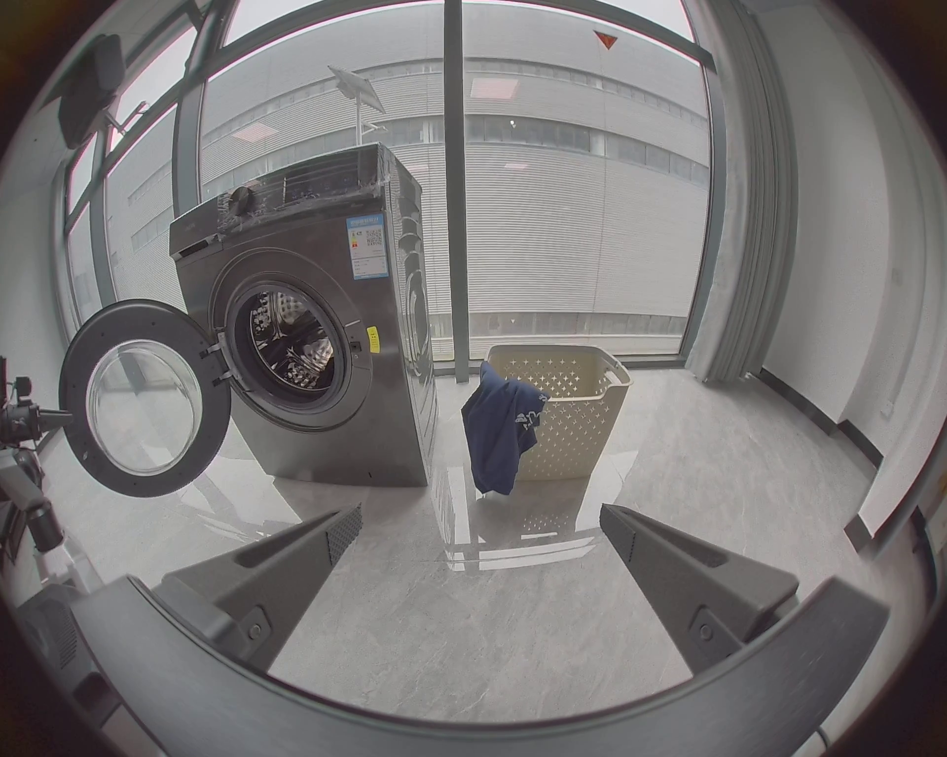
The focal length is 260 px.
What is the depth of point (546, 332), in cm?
133.8
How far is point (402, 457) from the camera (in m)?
0.648
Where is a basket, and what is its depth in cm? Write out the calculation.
Pixel: (587, 385)
Endpoints: (559, 345), (559, 478)
Span in the image = 478 - 345 = 133 px
Real span ~ 41.4 cm
Distance from the camera = focal length * real span / span in the image = 260 * 41.4 / 133 = 80.9 cm
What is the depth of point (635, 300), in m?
1.268
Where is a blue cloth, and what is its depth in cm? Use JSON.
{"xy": [501, 414], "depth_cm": 56.2}
